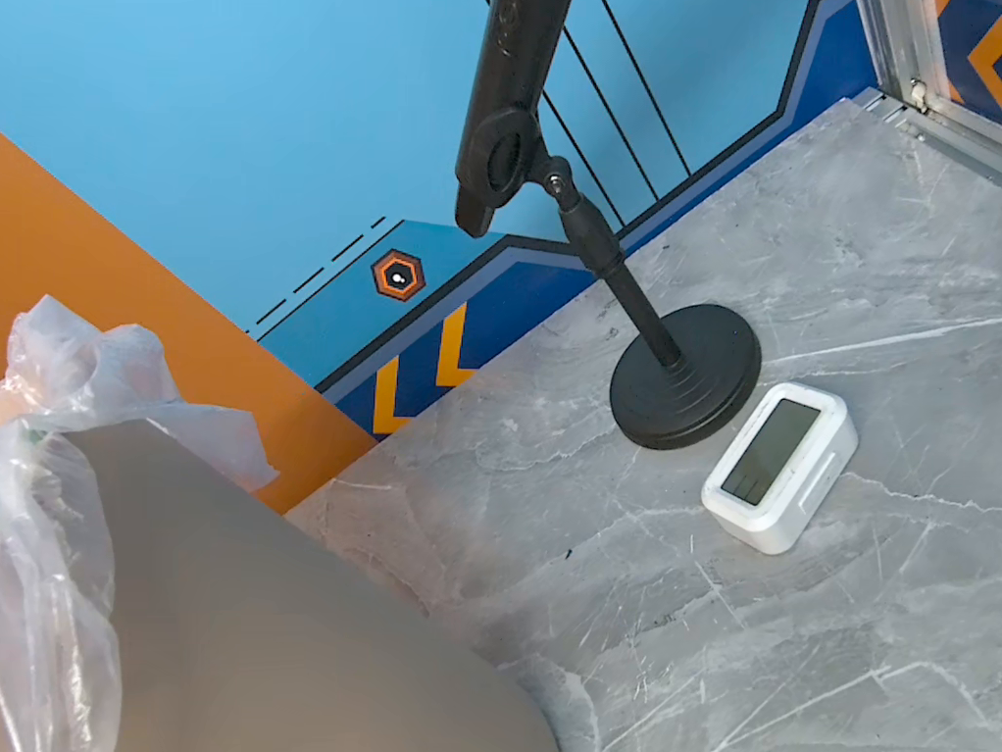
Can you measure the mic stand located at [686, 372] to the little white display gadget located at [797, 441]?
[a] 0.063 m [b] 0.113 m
b
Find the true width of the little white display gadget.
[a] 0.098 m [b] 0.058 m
b
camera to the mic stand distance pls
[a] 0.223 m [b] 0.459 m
b
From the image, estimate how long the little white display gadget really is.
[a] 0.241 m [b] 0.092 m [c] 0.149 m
b
